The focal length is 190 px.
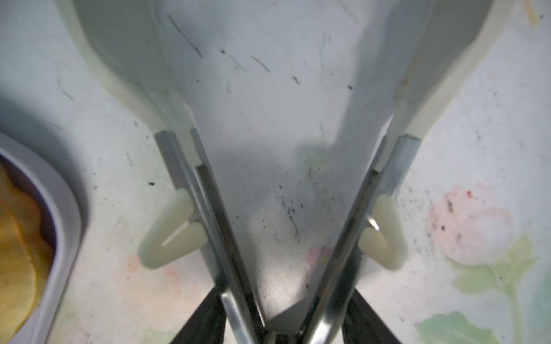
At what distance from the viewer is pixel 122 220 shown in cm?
9.5

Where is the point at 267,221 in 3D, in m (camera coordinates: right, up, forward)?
(-0.006, -0.019, 0.094)

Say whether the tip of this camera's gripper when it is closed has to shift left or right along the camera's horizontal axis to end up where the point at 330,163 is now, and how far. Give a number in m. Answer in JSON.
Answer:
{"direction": "right", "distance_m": 0.024}

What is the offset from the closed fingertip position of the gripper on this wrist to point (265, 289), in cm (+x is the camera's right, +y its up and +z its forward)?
(-0.7, -0.3, 0.8)

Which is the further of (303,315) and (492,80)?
(303,315)

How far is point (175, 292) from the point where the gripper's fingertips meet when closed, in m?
0.056

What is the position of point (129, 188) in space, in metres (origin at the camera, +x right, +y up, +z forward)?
(-0.071, -0.004, 0.091)

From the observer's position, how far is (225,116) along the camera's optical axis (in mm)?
83

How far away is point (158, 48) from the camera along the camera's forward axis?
0.255ft

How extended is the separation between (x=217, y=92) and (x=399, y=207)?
0.095 metres

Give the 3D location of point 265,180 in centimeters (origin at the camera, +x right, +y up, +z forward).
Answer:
(-0.7, 0.0, 8.9)

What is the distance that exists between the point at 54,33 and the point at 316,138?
4.44 inches

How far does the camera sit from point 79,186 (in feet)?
0.299

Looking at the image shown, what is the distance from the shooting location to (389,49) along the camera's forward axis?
3.02 inches

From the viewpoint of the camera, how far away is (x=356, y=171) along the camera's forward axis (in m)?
0.088

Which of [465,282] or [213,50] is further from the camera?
[465,282]

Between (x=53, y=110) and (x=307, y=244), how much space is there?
0.126m

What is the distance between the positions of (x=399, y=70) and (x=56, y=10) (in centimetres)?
13.7

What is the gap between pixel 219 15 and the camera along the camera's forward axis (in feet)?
0.247

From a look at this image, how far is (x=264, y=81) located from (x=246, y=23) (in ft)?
0.068

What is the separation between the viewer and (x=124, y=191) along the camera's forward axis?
0.092m

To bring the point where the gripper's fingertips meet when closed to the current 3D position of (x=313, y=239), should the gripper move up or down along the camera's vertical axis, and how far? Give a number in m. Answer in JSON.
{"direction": "up", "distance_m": 0.023}

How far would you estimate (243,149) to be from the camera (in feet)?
0.283

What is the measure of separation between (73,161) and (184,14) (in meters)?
0.079

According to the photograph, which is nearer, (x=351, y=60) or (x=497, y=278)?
(x=351, y=60)
